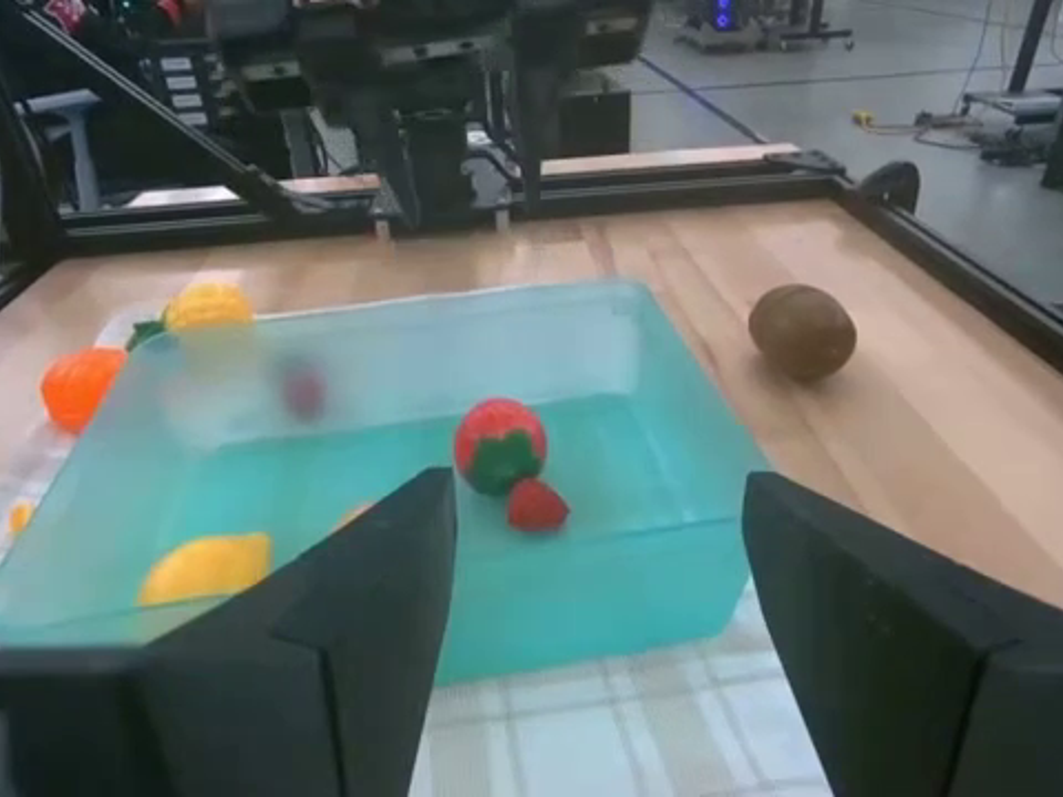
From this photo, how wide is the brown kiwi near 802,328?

Maybe 5.2 cm.

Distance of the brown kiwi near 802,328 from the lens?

The camera is 40.0 cm from the brown kiwi near 802,328.

